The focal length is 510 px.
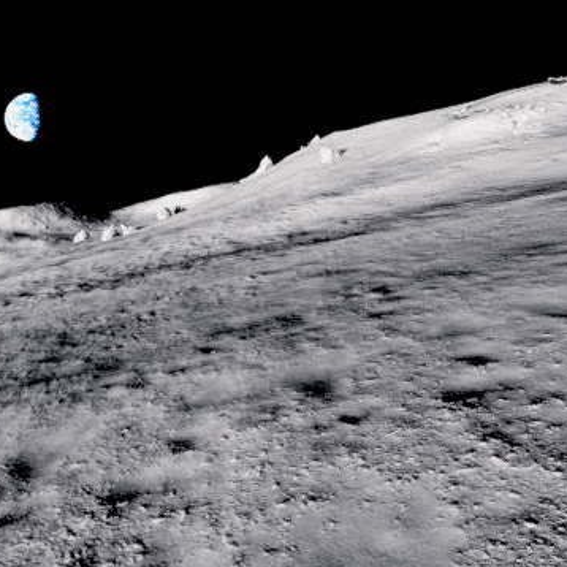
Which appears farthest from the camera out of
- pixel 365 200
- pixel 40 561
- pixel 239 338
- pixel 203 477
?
pixel 365 200

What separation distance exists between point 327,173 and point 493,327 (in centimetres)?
5517

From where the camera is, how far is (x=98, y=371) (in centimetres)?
1176

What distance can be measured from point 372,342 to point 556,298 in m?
3.24

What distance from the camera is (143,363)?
1145 cm

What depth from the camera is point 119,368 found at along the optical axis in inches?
456

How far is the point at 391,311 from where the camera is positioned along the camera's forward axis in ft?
34.1

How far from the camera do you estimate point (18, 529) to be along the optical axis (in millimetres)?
6242

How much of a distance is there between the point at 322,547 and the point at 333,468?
1113mm

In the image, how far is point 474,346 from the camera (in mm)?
7652

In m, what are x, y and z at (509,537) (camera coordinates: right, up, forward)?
(1.71, -1.86, 4.08)

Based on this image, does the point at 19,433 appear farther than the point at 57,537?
Yes

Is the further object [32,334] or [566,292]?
[32,334]

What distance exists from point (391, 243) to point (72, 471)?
540 inches

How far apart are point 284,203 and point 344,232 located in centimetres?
2366

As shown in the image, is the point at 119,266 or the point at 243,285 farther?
the point at 119,266

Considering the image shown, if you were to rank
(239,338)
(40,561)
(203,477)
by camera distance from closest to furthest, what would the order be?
(40,561) → (203,477) → (239,338)

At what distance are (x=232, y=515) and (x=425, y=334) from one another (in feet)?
15.0

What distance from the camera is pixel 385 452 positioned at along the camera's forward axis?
5.65 m

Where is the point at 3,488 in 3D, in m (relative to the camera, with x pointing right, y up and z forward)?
(-3.62, -2.59, 7.35)

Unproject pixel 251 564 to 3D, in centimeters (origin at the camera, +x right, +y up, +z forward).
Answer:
(-25, -225, 463)

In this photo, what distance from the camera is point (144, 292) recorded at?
22236mm

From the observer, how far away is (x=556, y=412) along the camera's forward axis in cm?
545
